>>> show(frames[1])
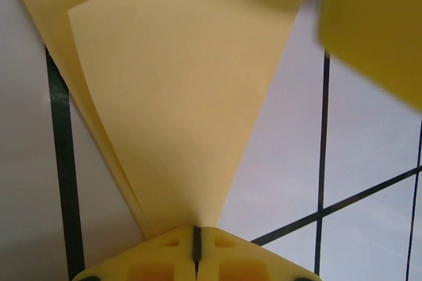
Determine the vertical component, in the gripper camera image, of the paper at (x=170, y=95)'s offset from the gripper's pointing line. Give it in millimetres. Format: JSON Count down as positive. {"down_mm": -42}
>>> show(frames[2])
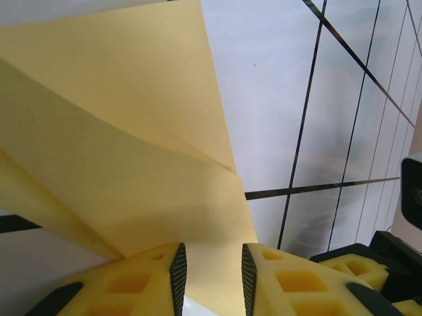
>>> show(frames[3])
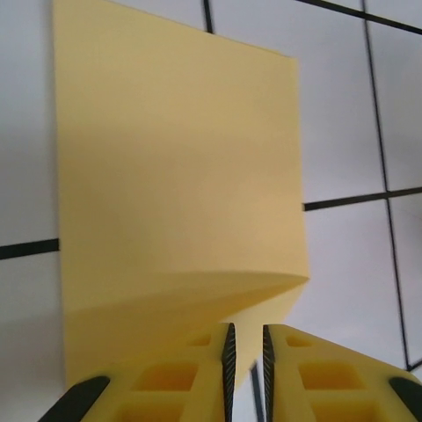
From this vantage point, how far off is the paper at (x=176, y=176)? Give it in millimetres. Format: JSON {"estimate_mm": 128}
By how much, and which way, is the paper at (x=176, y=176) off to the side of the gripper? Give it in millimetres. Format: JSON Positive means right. {"right_mm": -27}
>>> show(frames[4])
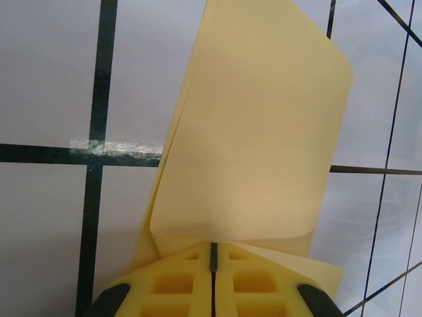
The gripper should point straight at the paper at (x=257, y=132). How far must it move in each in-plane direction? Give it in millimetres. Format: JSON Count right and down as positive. {"right_mm": 17, "down_mm": -36}
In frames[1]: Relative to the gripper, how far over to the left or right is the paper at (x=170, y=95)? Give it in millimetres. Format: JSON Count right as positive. {"right_mm": -7}
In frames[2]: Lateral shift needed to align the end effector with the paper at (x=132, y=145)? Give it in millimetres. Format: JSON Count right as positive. {"right_mm": -23}
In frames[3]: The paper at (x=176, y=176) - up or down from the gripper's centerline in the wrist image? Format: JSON {"estimate": "up"}
